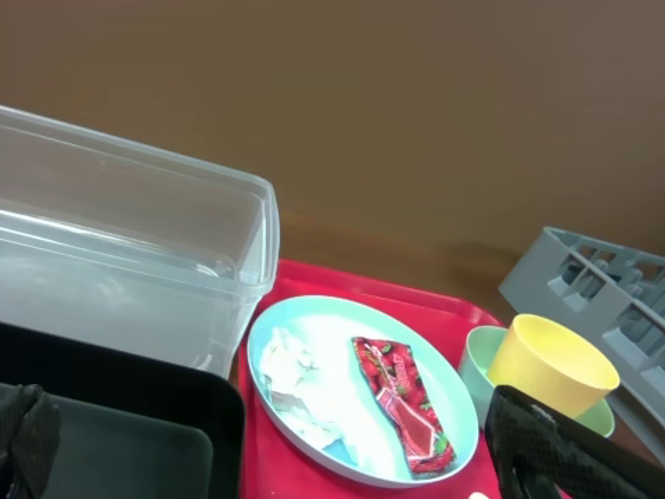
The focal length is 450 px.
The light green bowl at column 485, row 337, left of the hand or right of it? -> right
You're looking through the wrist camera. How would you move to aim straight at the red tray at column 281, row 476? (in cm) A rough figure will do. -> 1 to the right; 17 down
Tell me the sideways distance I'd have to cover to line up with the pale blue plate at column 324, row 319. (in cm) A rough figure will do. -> 5 to the right
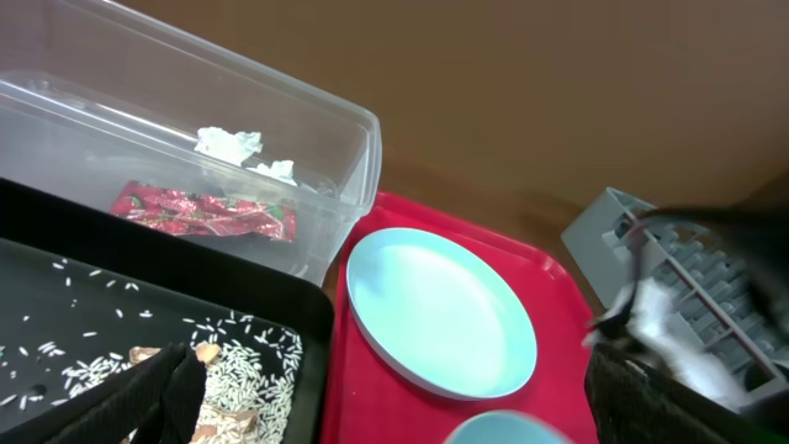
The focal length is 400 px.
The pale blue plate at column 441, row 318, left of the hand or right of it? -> right
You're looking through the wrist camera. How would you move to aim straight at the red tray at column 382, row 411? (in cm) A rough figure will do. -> 1 to the left; 16 down
